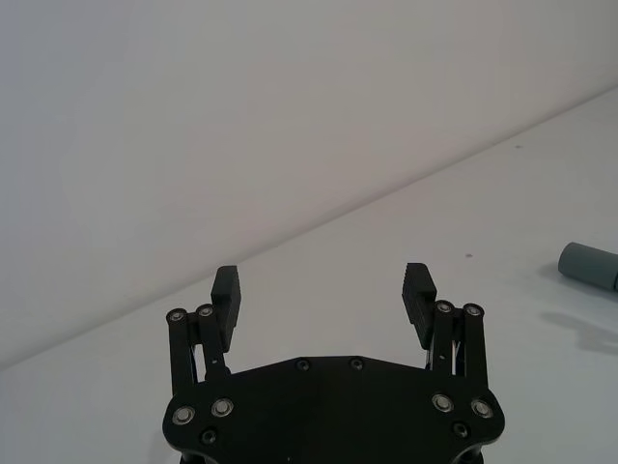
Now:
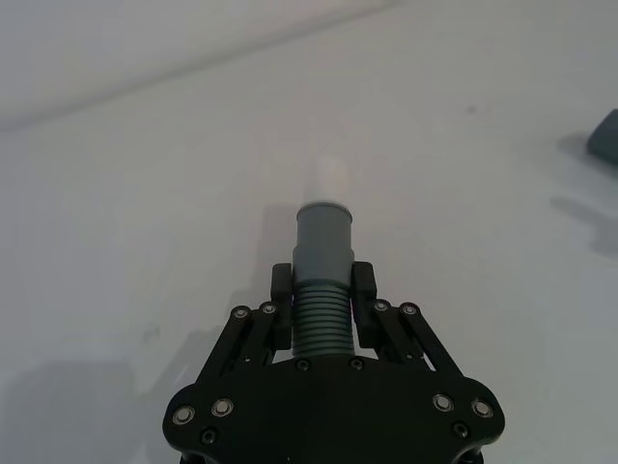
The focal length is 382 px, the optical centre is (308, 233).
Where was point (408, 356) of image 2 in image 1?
on the gripper
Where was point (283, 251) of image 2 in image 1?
hidden
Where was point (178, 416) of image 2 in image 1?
on the gripper
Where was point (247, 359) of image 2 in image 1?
on the gripper
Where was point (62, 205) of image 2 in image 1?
hidden
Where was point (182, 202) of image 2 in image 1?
[261, 345]
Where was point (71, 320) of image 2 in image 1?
hidden
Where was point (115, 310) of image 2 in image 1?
hidden
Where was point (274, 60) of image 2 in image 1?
[315, 237]
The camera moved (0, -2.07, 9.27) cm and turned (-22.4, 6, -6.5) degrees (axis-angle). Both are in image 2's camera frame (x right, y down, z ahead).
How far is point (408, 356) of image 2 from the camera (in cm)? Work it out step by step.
In image 1: it moves with the camera, so can't triangulate
Estimated depth ≈ 11.9 cm
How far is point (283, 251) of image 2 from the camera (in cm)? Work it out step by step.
In image 1: hidden, so can't triangulate
Estimated depth ≈ 20.6 cm
